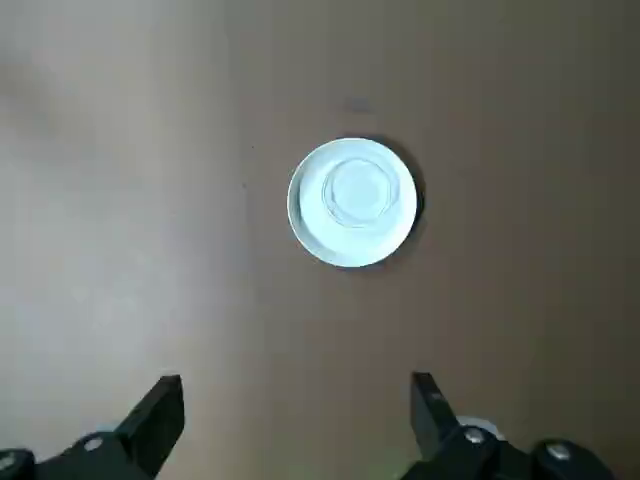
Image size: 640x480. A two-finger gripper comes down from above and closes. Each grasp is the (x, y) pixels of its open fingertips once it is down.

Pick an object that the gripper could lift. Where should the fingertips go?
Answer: [[393, 186], [417, 177]]

